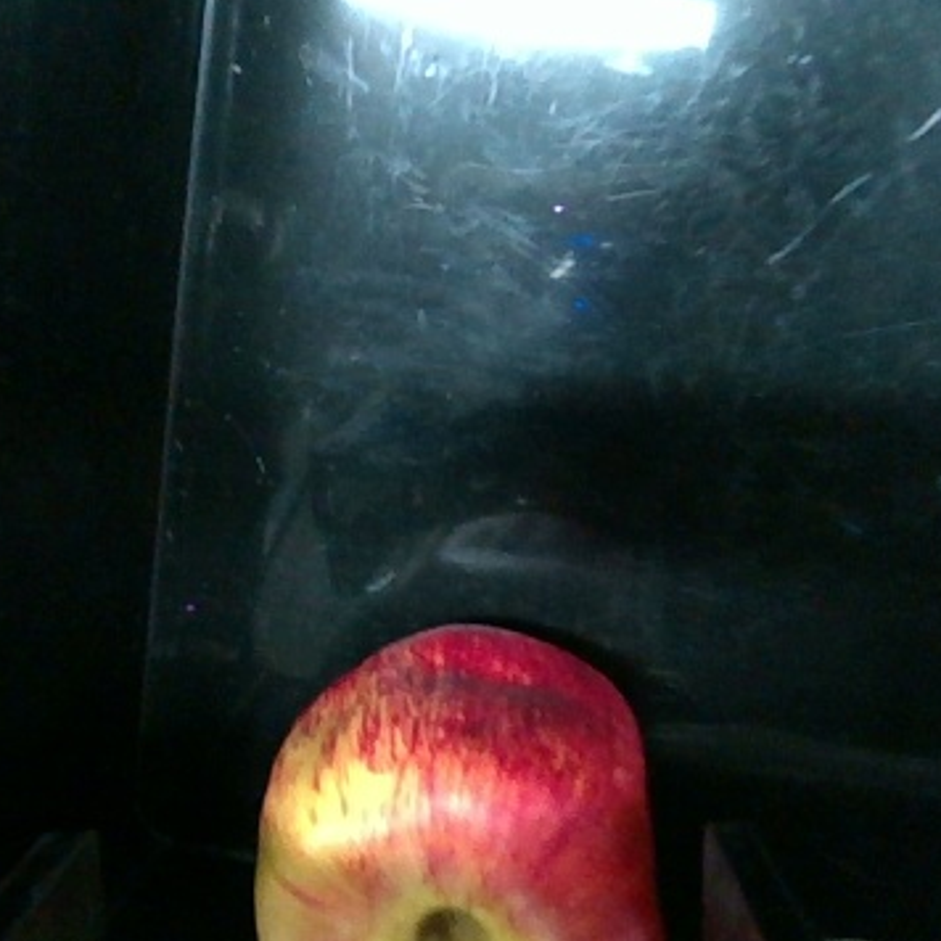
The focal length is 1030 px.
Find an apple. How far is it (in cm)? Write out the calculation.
Location: (461, 934)
Endpoints: (260, 856), (651, 856)
Span in pixels = 651 − 260 = 391 px
Actual span ≈ 5.9 cm
Distance from the camera = focal length × actual span ÷ span in pixels = 1030 × 5.9 ÷ 391 = 15.5 cm
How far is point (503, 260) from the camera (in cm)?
18.5
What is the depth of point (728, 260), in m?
0.181
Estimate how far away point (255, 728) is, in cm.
21.3
